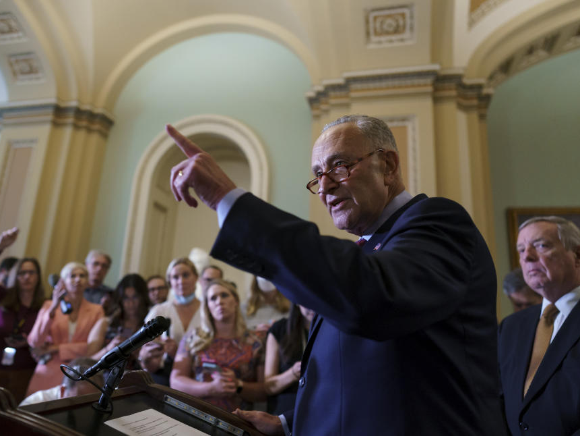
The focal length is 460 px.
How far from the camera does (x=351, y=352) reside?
1.03 meters

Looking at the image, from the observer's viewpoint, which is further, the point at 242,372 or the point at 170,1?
the point at 170,1

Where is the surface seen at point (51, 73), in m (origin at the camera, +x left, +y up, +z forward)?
(3.59, 2.17, 6.94)

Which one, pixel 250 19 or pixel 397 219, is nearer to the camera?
pixel 397 219

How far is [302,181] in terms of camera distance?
21.6 ft

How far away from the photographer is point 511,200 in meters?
7.21

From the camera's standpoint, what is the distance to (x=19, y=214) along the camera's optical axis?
669 centimetres

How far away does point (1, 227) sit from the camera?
6740 mm

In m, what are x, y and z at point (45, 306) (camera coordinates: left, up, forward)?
(1.98, -0.71, 3.73)

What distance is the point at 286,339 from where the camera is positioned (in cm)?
311

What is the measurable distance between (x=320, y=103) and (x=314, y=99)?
13 cm

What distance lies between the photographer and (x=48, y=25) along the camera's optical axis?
6.83 meters

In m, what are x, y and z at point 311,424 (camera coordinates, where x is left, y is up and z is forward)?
(-0.05, -0.48, 1.08)

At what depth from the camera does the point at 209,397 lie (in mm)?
2795

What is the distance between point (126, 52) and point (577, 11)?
21.4 ft

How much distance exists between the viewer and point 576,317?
6.48 ft

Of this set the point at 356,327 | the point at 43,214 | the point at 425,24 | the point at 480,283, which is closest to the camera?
the point at 356,327

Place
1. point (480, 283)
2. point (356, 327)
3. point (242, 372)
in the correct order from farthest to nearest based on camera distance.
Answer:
point (242, 372) → point (480, 283) → point (356, 327)

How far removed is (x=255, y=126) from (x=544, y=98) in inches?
186

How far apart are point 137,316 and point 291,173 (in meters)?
3.30

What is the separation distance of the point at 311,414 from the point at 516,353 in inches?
60.2

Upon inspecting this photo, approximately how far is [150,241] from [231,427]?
20.9ft

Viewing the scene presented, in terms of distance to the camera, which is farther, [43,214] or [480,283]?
[43,214]
